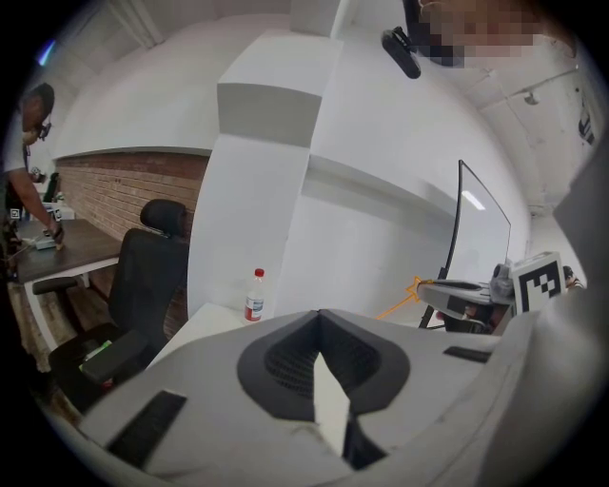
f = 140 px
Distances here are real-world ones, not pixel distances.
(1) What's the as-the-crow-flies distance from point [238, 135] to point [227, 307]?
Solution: 27.4 inches
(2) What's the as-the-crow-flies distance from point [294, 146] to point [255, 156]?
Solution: 5.9 inches
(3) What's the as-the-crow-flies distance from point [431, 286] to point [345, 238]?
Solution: 23.0 inches
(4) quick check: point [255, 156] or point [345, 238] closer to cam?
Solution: point [255, 156]
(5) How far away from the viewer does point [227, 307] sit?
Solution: 20.4 inches
